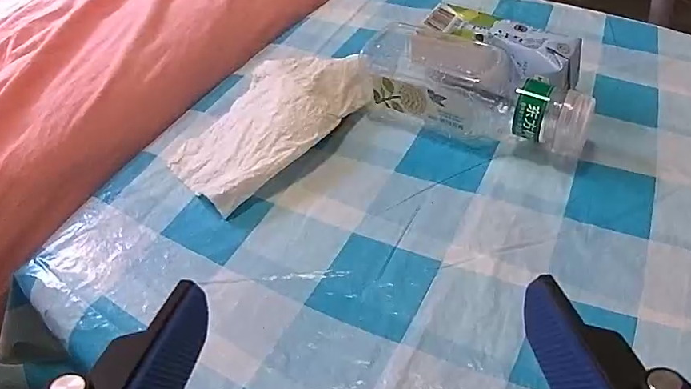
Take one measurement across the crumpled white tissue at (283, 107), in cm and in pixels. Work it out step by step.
Physical size ~ 15.4 cm
Edge pixels: (185, 186), (348, 56)
Apparent size = sqrt((348 - 185)**2 + (186 - 56)**2) = 208 px
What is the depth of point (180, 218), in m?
0.31
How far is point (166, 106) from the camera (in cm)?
38.4
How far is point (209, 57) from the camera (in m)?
0.42
